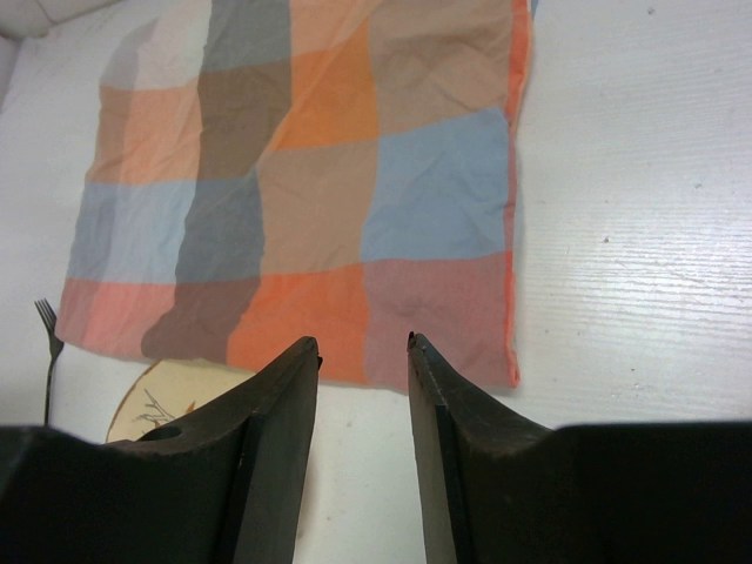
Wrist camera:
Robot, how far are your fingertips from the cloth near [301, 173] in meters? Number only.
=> 0.253
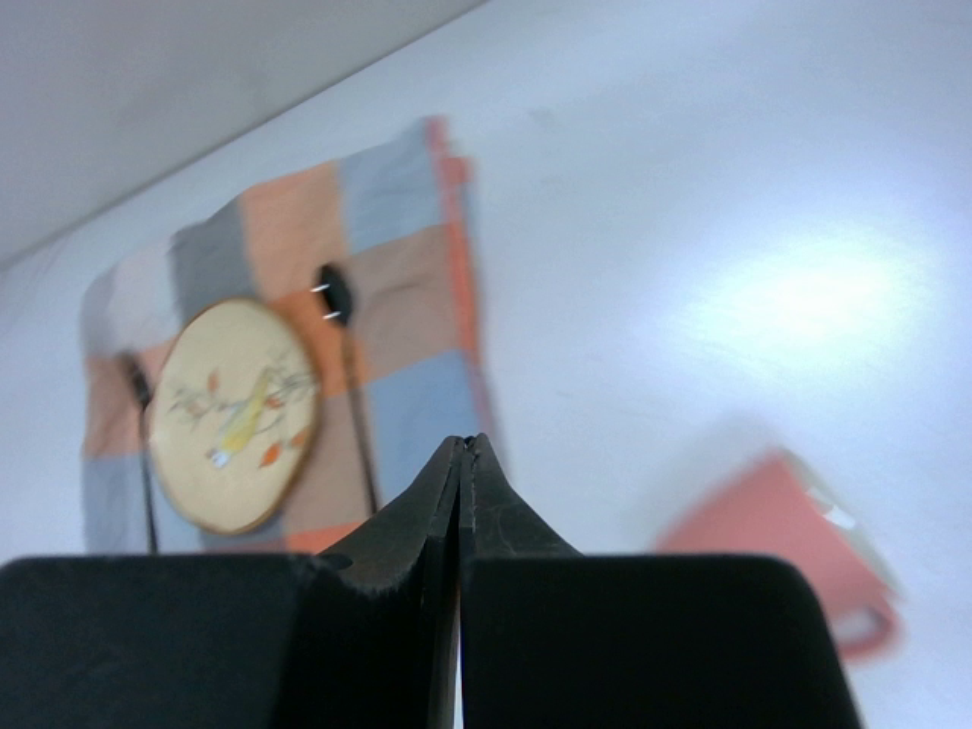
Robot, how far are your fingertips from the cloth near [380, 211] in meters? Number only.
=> 0.340
